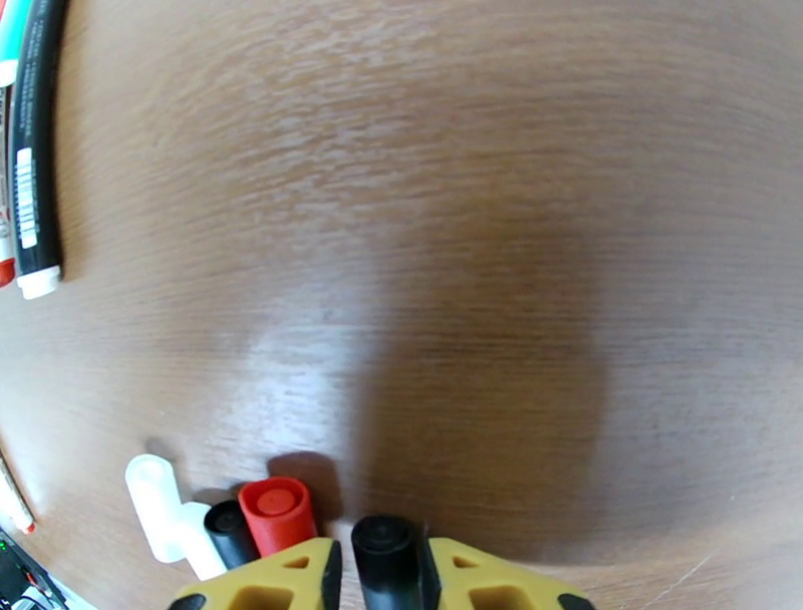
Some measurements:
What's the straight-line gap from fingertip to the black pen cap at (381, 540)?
0.6 centimetres.
